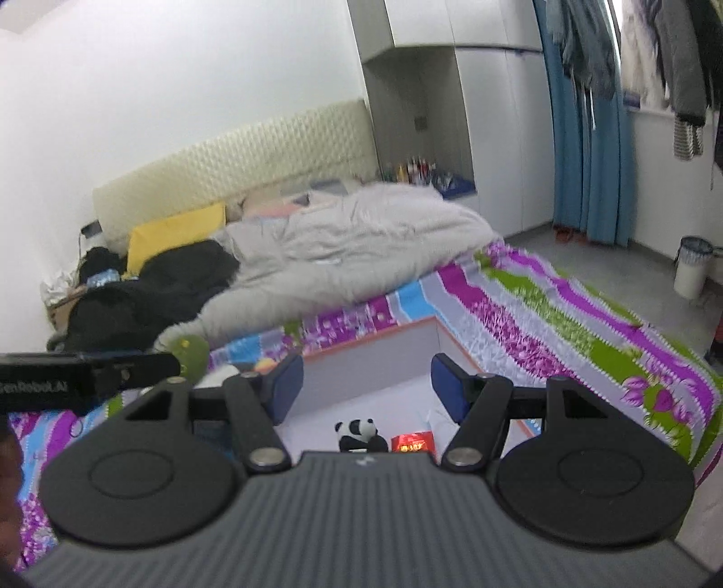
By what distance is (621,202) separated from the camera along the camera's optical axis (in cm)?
166.8

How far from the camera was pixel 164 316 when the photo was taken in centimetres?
73.7

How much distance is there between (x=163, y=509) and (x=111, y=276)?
6.605 ft

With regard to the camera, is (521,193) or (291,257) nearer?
(291,257)

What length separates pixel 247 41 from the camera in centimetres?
157.6

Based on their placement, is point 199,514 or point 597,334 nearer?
point 199,514

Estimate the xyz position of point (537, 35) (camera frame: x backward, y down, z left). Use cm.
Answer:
(-155.8, -160.7, -113.1)

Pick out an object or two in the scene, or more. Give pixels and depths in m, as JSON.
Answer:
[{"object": "panda", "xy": [359, 432], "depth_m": 0.429}, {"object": "rumpled grey duvet", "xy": [352, 244], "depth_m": 1.018}]

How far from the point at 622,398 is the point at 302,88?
2.116 m

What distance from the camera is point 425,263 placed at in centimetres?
86.9

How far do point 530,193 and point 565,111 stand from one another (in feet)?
2.149

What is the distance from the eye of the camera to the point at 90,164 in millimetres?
1515

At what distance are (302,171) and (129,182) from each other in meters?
1.108

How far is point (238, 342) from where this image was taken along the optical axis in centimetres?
72.3

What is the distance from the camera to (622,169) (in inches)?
61.05

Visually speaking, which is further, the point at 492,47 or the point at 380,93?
the point at 380,93

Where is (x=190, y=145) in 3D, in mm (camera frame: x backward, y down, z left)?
(-1718, -807, 1067)

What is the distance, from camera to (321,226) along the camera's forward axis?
3.860 feet
